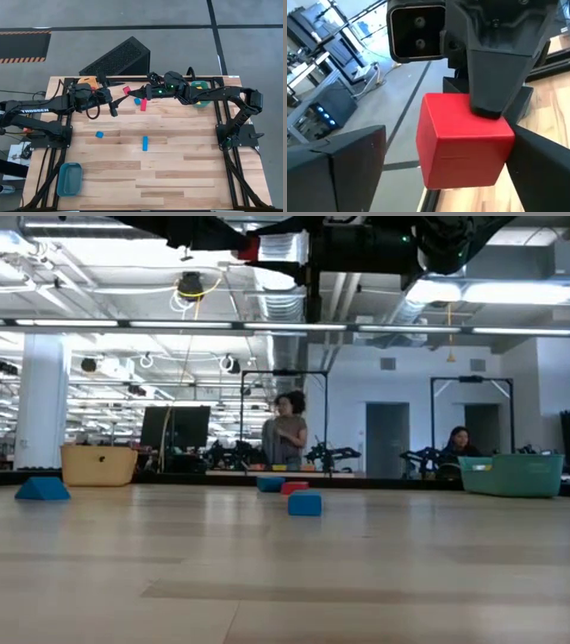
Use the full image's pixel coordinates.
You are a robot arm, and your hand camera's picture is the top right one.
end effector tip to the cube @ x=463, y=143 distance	2.0 centimeters
